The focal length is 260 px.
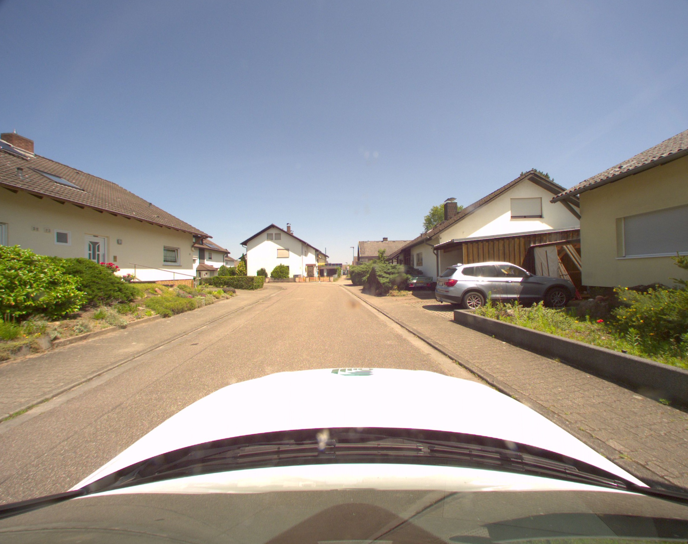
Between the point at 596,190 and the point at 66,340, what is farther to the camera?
the point at 596,190

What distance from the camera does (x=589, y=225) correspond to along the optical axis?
341 inches

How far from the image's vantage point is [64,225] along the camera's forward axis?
9.91 m

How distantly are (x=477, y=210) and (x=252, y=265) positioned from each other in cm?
3647

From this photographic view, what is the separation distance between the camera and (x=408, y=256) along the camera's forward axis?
81.9ft

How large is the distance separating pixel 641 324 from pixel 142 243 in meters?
18.5

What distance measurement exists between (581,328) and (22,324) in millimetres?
11870

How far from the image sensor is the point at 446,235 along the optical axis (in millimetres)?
15456

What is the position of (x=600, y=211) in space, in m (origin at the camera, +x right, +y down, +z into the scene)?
(8.11, -1.87, 8.31)

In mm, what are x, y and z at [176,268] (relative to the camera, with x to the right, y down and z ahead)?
(-10757, -108, 16101)

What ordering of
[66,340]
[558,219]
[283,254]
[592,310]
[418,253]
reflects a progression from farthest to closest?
[283,254], [418,253], [558,219], [592,310], [66,340]

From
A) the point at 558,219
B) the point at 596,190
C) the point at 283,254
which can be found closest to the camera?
the point at 596,190

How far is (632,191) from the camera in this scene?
735cm

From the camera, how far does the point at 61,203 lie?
30.5 feet

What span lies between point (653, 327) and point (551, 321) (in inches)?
58.6

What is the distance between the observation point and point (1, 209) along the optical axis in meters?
8.15

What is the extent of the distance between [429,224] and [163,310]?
226 ft

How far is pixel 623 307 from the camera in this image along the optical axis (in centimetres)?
526

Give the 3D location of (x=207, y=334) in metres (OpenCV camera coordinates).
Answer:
(-3.81, 1.69, 6.93)

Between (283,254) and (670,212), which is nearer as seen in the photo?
(670,212)

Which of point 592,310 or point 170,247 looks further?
point 170,247

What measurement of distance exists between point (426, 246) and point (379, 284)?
4783 millimetres

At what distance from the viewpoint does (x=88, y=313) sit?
7.50 metres
